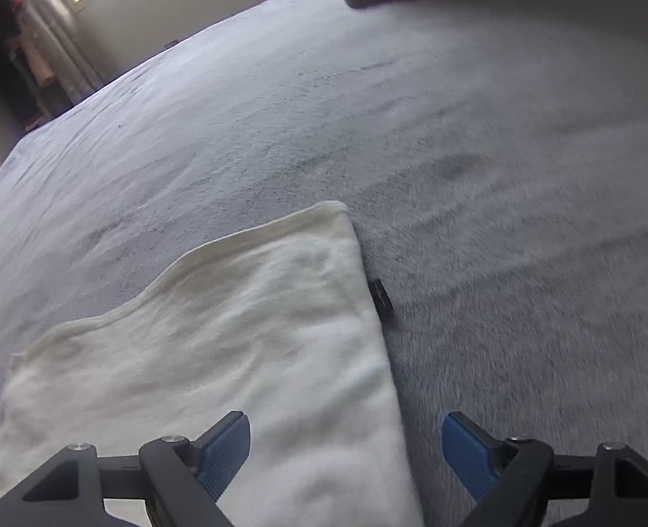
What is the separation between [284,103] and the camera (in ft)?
1.629

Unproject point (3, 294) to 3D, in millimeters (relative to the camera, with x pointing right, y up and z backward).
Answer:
(-469, -29, -501)

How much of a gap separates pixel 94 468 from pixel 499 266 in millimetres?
210

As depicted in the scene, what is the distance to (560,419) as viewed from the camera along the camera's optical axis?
155 millimetres

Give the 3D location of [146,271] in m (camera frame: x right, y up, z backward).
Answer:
(-0.158, -0.004, -0.363)

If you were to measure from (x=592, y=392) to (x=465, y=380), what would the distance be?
0.197 ft

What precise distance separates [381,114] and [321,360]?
262mm

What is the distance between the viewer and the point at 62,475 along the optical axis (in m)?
0.069

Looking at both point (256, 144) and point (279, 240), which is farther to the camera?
point (256, 144)

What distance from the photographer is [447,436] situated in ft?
0.384

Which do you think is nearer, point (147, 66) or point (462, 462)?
point (462, 462)

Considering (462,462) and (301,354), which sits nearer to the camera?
(462,462)

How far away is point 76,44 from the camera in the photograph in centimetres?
200.7

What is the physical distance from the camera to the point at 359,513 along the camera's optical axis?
0.481ft

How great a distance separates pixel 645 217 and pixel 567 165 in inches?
2.71

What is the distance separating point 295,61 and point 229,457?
618 mm

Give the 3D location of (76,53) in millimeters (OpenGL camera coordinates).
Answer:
(-1450, 1275, -2018)

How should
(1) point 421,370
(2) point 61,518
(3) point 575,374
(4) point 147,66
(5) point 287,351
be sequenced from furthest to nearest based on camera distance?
(4) point 147,66
(5) point 287,351
(1) point 421,370
(3) point 575,374
(2) point 61,518

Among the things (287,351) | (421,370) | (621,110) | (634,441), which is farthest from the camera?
(621,110)

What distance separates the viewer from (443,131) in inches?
12.92

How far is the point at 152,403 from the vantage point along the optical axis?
236mm

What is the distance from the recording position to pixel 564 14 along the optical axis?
0.434 meters

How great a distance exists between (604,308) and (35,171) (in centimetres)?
126.2
